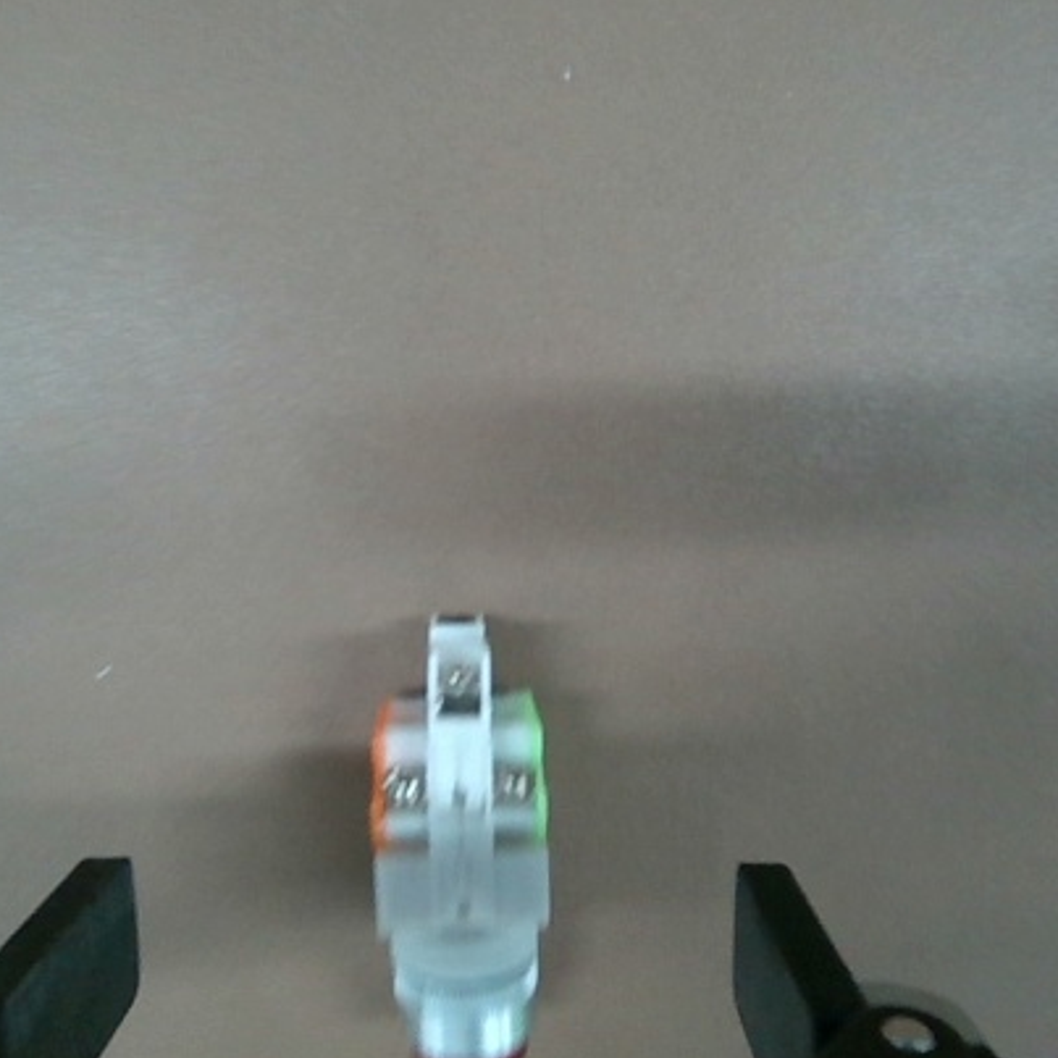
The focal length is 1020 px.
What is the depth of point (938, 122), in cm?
19.9
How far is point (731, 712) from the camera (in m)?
0.212
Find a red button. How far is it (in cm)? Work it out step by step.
Pixel: (458, 883)
Opposite edges: (371, 845), (550, 845)
Apparent size = 550 - 371 = 179 px
Actual size ≈ 3.0 cm
Distance from the camera = focal length × actual size / apparent size = 1020 × 3.0 / 179 = 17.1 cm
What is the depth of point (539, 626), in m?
0.207
